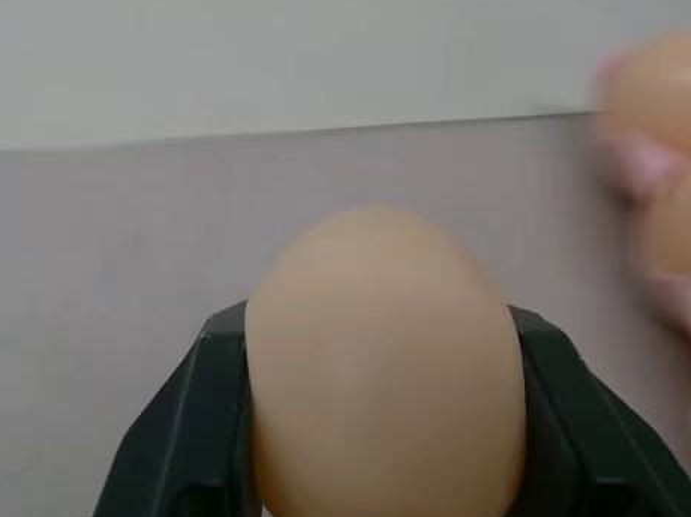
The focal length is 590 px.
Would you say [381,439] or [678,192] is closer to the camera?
[381,439]

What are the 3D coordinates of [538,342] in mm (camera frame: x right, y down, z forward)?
(25, 11, 77)

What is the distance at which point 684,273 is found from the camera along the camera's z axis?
136 millimetres

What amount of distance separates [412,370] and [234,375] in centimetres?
2.1

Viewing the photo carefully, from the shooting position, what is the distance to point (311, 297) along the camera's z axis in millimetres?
71

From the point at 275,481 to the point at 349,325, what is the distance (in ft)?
0.07

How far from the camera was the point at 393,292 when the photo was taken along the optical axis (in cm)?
7.0

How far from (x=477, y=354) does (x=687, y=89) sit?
0.12m

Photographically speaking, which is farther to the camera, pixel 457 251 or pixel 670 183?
pixel 670 183

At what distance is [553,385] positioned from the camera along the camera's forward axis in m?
0.07

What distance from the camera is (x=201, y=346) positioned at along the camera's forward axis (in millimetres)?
73

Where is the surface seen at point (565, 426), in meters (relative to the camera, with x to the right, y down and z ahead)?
(0.024, 0.018, 0.065)

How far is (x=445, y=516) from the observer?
6.6 cm

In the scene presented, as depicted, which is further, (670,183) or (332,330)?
(670,183)

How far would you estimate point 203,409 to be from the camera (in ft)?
0.21

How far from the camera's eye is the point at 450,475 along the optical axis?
2.59 inches

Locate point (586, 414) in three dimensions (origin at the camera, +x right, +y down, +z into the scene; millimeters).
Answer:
(27, 18, 67)

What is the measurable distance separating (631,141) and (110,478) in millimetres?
153

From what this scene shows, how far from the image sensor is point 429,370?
67 millimetres
